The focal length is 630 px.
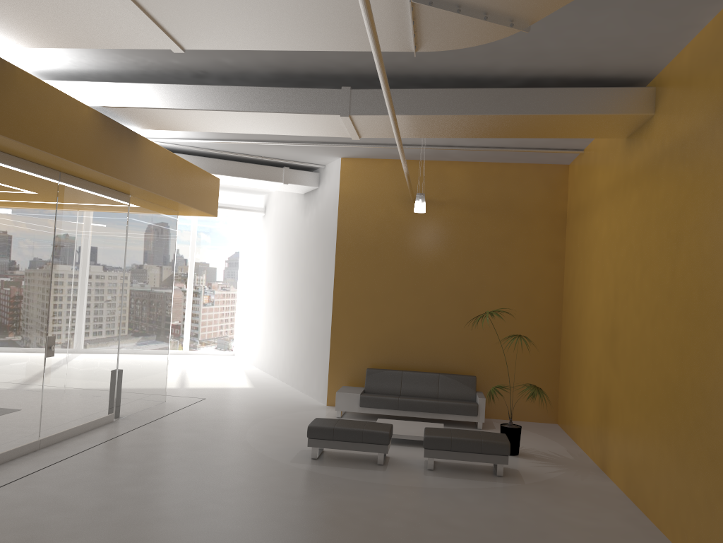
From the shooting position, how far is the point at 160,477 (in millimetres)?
6549

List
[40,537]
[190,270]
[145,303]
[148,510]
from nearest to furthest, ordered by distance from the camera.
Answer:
[40,537] → [148,510] → [145,303] → [190,270]

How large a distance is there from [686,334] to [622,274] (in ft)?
6.80

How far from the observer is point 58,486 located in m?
6.08

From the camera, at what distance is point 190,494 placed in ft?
19.9

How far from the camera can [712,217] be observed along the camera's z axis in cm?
505

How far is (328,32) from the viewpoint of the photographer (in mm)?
5032

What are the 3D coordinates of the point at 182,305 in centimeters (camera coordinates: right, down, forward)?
(-518, 99, 1812)

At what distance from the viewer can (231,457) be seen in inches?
294

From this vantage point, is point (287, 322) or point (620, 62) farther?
point (287, 322)

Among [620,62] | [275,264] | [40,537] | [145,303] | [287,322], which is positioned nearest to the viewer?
[40,537]

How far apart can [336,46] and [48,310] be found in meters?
4.70

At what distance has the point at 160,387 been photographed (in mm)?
10536

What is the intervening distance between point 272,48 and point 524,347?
7.32 metres

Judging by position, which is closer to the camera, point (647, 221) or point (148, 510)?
point (148, 510)

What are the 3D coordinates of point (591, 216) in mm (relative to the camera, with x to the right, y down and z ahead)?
(3354, -799, 9137)

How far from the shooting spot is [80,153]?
701 centimetres

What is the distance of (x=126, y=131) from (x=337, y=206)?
434 centimetres

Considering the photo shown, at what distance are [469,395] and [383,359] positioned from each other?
1668 millimetres

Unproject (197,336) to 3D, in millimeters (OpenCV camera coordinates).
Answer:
(-4791, 1885, 18273)

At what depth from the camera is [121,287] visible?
9.09 metres

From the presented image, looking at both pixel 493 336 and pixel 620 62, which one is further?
pixel 493 336

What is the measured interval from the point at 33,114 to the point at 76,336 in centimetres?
304
